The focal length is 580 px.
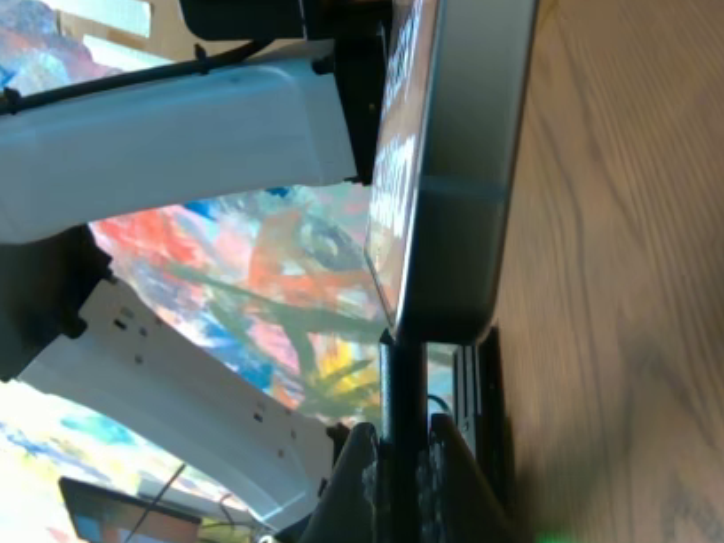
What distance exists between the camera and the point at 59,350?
1.110 ft

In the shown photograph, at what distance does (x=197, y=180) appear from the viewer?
27.7 cm

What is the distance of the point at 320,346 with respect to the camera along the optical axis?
1244mm

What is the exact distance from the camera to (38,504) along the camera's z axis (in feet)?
6.990

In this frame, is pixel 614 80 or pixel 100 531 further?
pixel 100 531

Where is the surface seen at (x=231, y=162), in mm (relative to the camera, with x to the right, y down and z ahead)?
(-61, -51, 272)

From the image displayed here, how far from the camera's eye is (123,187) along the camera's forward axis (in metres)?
0.282

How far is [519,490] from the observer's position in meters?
0.445

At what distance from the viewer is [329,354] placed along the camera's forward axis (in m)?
1.257

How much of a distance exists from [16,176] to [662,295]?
36.0 centimetres

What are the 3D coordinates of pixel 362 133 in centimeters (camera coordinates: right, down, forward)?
(0.1, -6.2, 25.9)

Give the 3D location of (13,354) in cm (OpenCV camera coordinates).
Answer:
(-19.0, 4.5, 32.1)

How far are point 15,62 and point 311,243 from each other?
532mm

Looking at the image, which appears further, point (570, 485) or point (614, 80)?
point (614, 80)

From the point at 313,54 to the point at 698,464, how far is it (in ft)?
0.895

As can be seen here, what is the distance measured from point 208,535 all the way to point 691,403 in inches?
72.54

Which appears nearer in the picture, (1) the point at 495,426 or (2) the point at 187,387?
(2) the point at 187,387

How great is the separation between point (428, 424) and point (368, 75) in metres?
0.190

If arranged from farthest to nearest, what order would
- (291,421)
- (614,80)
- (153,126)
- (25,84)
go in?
(25,84) → (614,80) → (291,421) → (153,126)

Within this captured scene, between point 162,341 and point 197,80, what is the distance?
0.590ft

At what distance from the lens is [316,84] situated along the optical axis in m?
0.250

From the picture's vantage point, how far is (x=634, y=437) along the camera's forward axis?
33.5 centimetres

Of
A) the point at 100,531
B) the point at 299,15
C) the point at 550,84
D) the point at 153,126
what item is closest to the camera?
the point at 299,15
